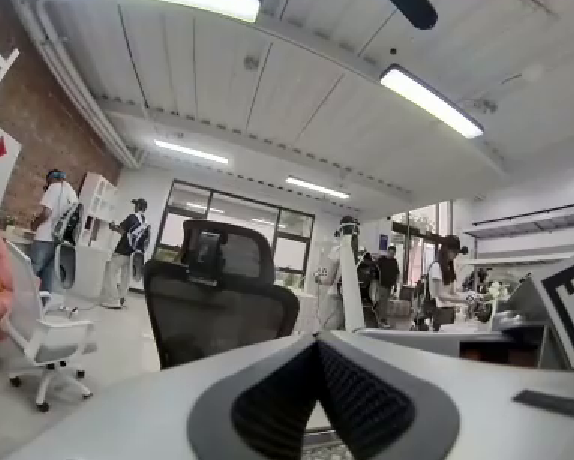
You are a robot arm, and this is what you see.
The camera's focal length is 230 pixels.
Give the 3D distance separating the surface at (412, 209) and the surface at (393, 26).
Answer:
About 317.8 centimetres.
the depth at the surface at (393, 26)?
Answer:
It's about 118.1 centimetres away.
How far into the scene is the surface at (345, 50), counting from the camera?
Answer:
About 147.4 centimetres.
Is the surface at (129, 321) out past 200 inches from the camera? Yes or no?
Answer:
no
